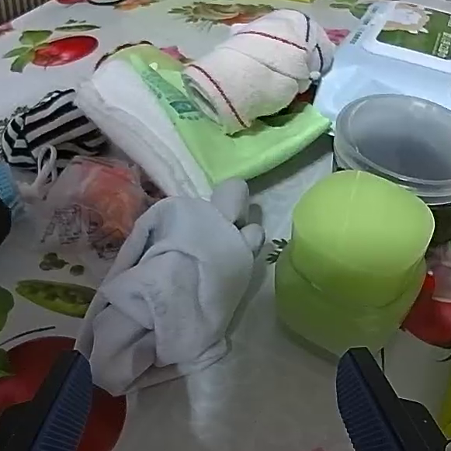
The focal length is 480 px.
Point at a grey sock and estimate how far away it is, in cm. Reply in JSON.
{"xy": [174, 280], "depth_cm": 16.3}
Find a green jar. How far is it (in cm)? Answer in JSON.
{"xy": [352, 272], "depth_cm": 14.8}
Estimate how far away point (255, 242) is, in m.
0.22
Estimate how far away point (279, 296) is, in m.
0.19
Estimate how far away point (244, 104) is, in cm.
23.2
